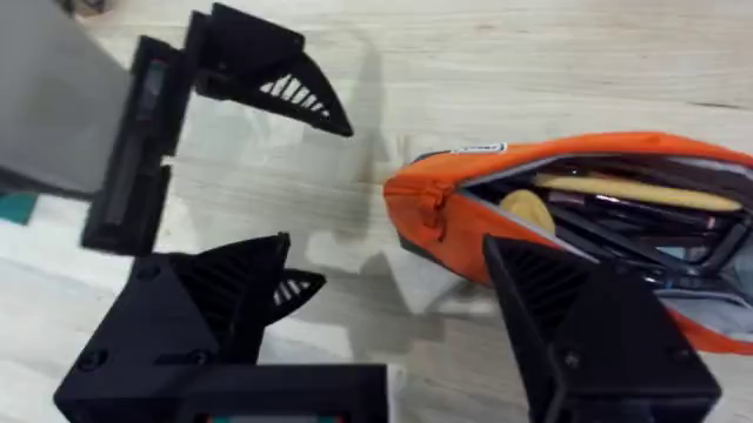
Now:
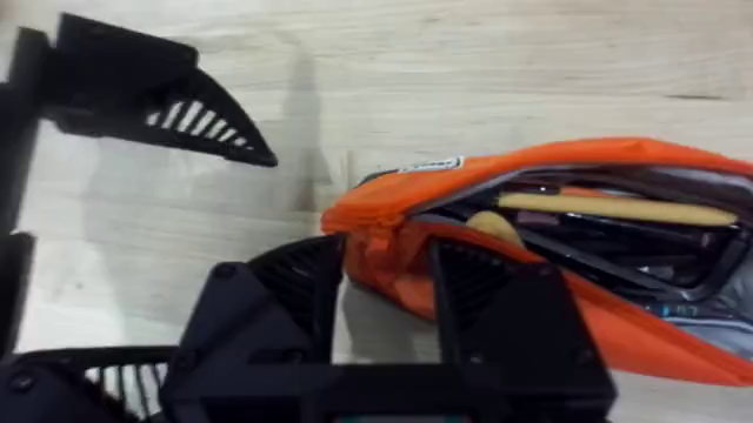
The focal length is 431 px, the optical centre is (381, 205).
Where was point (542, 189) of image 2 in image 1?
[574, 173]
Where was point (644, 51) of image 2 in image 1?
[673, 62]
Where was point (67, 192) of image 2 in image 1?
hidden
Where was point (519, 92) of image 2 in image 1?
[559, 92]
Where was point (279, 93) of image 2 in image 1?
[349, 82]
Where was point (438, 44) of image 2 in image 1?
[490, 47]
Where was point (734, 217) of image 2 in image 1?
[739, 205]
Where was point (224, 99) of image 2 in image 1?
[318, 77]
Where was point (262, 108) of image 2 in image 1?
hidden
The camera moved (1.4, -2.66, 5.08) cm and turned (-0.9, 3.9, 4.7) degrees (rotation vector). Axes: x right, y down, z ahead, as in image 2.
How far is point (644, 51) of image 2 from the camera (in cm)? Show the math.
Same point in image 1: (673, 62)
Lens distortion: small
Corrected for the turn = (673, 62) rotated by (0.9, -3.9, -4.7) degrees = (621, 39)
Parallax in x = 621 - 644 = -23 px
Pixels from centre = 621 - 381 = 240 px
Depth = (focal length * move right - pixels from centre * move ahead) / parallax = (431 * 1.4 - 240 * 5.08) / (-23) = (603.4 - 1219.2) / (-23) = -615.8 / (-23) = 26.8 cm
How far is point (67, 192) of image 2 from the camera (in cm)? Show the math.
Same point in image 1: hidden, so can't triangulate
Depth by eye: about 35.9 cm
